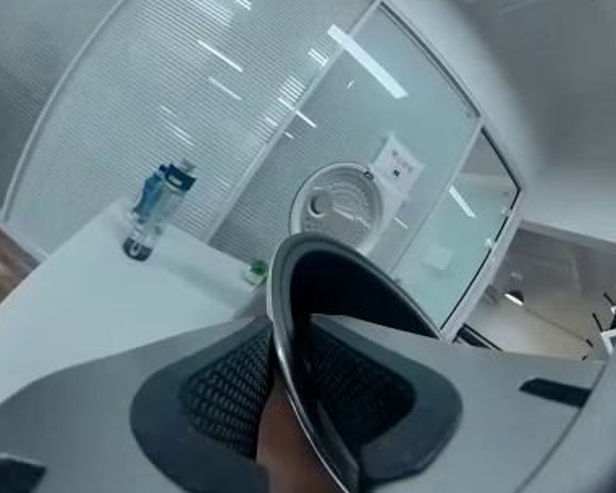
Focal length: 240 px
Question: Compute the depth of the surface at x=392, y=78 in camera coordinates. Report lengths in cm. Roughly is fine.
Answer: approx. 116 centimeters

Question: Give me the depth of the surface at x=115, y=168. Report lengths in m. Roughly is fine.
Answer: approx. 0.90 meters

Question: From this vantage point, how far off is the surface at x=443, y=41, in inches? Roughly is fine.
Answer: approx. 45 inches

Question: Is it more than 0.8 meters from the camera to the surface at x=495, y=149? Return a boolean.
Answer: true

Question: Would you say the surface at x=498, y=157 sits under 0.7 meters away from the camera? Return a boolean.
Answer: false

